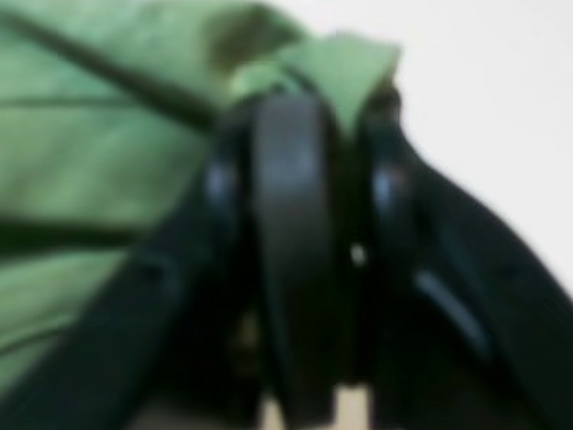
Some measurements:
How far does point (x=107, y=416) sit from point (x=537, y=170), in inches? Round it. Return JSON.
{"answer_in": 11}
Depth reading at point (x=537, y=170), in inches? Round it. Return JSON.
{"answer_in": 12}
Estimate how far from the lens point (x=404, y=340) is. (in inches) Round it. Return JSON.
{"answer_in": 4}
